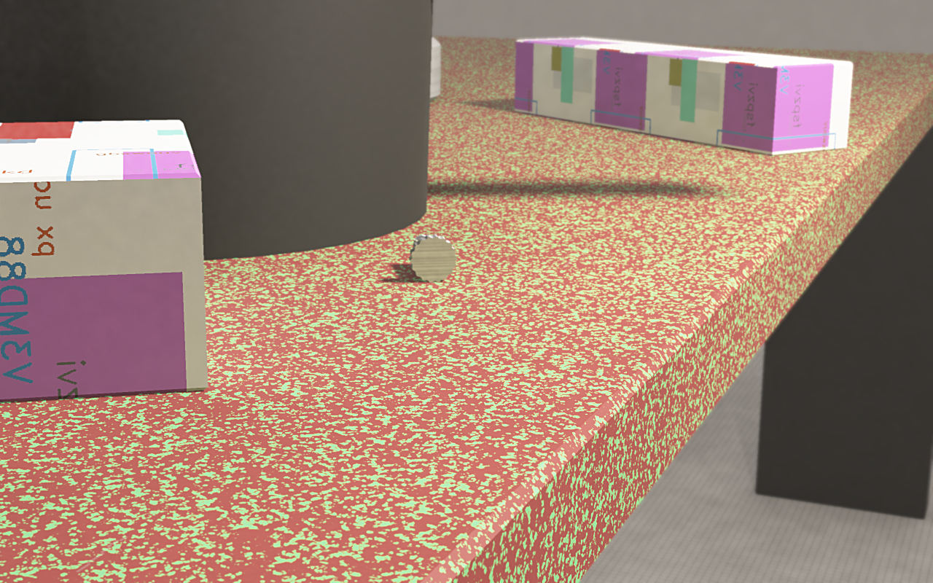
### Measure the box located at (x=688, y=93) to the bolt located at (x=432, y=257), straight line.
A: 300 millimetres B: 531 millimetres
A

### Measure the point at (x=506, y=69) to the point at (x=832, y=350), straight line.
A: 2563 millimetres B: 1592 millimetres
B

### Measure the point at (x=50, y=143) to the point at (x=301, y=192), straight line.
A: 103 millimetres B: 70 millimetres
A

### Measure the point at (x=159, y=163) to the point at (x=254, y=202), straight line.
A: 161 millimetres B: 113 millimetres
B

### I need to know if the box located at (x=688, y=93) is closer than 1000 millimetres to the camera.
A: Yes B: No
A

